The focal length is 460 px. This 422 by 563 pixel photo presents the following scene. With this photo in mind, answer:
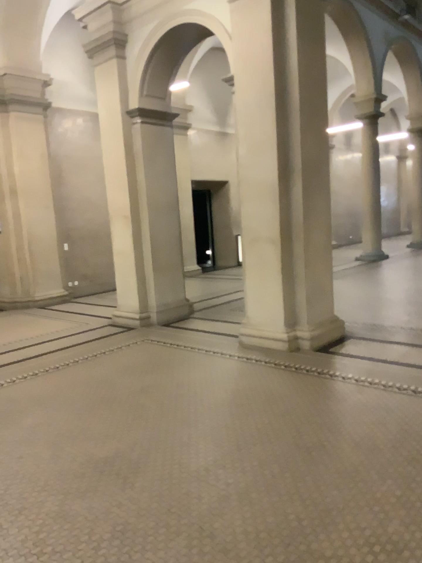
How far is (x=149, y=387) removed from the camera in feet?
14.1

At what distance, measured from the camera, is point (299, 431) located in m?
3.25

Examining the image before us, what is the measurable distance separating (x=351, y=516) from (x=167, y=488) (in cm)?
103

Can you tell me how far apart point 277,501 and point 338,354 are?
2.63 meters

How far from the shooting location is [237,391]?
4082 mm

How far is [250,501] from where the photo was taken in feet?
8.18

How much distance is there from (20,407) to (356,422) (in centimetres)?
281

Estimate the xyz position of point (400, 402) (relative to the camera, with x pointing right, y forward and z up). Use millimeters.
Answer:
(1504, 3629, -1006)

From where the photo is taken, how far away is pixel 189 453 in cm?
305

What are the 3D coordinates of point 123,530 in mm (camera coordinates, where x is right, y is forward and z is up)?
(-442, 2330, -1294)

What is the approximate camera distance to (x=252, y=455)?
2.97 metres

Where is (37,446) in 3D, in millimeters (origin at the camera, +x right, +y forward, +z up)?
(-1240, 3293, -1228)

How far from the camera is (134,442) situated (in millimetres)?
3250

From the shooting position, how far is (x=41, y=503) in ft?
8.55

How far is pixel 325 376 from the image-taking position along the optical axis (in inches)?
171
